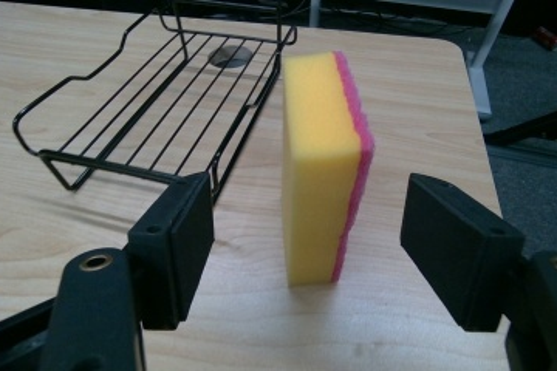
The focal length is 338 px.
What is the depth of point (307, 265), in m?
0.180
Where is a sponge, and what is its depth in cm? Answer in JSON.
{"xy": [325, 162], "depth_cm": 12.2}
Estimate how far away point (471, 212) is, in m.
0.078
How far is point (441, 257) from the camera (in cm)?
8.3
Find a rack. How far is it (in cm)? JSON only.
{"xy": [155, 108], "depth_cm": 31.5}
